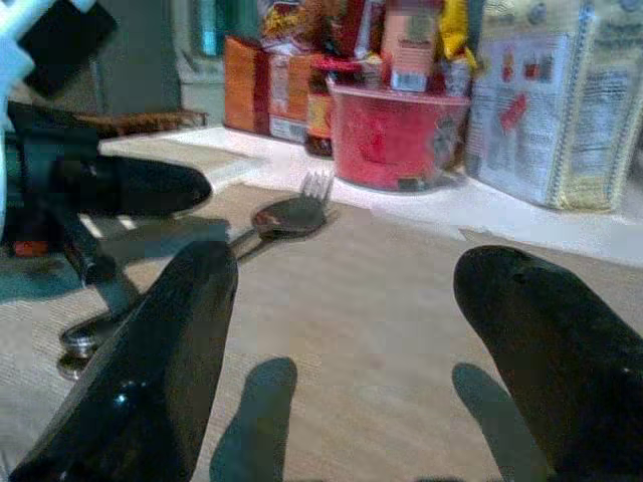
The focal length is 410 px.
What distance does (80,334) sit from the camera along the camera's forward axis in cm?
14.9

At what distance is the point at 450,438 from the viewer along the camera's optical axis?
0.121m

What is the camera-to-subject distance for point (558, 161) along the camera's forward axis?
1.115 feet

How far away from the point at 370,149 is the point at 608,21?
0.643 feet

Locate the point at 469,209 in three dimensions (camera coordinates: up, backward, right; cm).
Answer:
(2.4, -34.1, 12.6)

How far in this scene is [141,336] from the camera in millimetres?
64

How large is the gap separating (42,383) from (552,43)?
389mm

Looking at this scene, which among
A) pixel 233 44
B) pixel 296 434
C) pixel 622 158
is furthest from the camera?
pixel 233 44

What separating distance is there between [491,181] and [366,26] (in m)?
0.230

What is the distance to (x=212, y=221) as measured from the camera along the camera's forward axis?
26.3 cm

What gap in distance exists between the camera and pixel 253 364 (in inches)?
5.72

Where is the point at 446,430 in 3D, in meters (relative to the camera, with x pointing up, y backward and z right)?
(-0.060, -0.124, 0.039)

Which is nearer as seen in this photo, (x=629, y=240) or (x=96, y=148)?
(x=96, y=148)

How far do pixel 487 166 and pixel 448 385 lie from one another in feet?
1.086

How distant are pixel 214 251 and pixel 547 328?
0.069m

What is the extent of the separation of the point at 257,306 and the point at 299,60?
16.08 inches

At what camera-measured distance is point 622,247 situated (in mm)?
284

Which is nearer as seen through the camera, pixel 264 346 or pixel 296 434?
pixel 296 434

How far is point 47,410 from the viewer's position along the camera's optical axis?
12.9cm

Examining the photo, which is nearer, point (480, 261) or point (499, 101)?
point (480, 261)

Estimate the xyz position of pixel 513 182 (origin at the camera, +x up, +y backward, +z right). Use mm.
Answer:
(53, -386, 186)

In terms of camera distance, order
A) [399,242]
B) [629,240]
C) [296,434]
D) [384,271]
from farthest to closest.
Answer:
1. [629,240]
2. [399,242]
3. [384,271]
4. [296,434]

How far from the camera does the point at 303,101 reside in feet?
1.700
